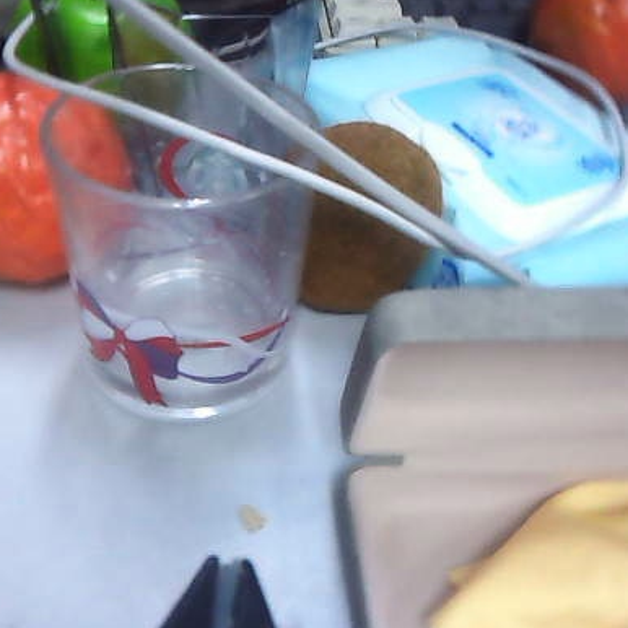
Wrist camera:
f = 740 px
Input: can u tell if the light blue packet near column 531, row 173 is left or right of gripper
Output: Right
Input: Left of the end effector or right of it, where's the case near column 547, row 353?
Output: Right
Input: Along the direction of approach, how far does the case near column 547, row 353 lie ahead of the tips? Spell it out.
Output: Eighty-three millimetres
